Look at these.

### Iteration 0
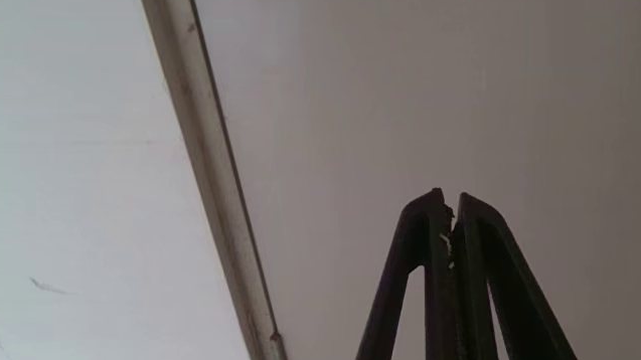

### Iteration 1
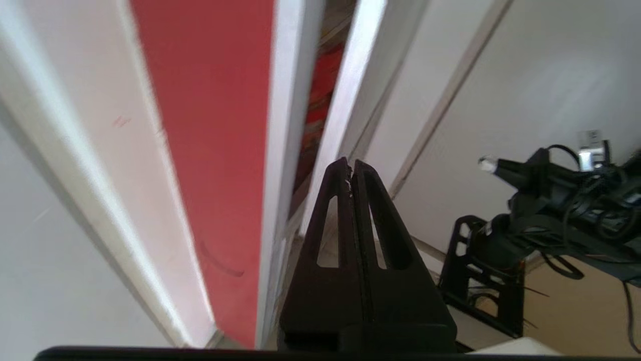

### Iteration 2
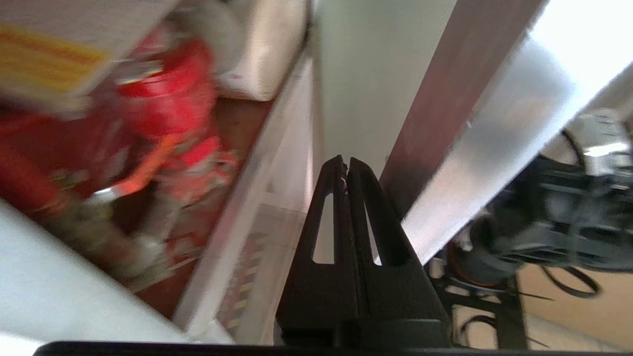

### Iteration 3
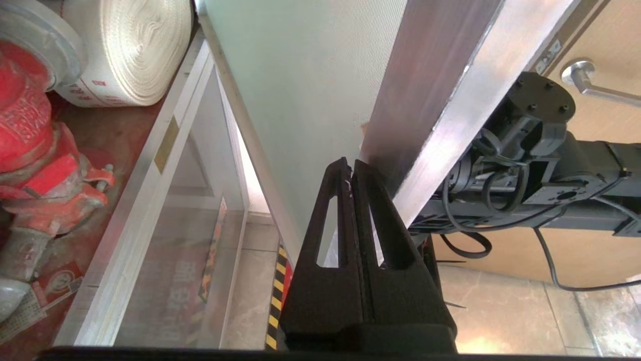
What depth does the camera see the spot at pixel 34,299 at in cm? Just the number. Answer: 32.2
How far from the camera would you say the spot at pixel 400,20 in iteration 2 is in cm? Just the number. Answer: 64.7
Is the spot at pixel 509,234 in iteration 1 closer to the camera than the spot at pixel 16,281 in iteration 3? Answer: No
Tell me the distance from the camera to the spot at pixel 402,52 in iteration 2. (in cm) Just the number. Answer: 70.1
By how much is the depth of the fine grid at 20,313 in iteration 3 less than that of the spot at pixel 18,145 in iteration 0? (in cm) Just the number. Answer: 70.3
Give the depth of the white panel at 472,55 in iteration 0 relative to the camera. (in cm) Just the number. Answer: 85.2
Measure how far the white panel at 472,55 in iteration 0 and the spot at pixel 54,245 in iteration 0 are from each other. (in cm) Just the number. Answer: 74.3
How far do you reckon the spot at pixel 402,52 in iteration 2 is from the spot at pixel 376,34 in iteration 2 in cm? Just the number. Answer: 7.4
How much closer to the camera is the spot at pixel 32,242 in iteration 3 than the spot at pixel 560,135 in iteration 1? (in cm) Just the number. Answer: 55.1
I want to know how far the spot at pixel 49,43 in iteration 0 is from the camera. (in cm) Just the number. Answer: 91.1
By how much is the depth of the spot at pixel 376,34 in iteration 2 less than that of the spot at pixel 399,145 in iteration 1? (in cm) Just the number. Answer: 45.8
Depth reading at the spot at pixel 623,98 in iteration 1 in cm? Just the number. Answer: 75.8
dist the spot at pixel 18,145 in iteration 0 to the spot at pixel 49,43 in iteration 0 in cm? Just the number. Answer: 19.0
